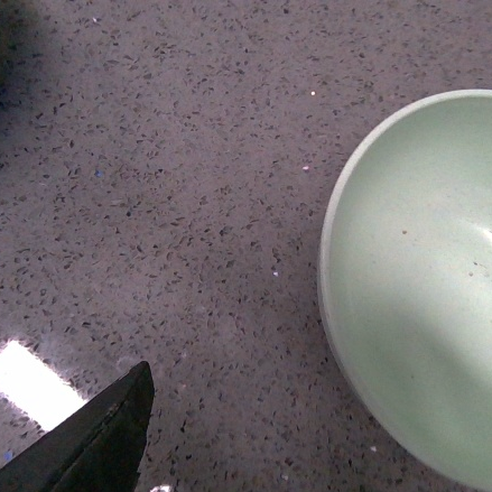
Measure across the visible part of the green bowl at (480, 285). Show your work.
Actual span ≈ 13.1 cm
Opposite edges: (483, 90), (483, 491)
Apparent span = 491 − 90 = 401 px
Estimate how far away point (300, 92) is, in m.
0.215
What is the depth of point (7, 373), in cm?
16.0
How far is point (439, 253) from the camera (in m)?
0.202
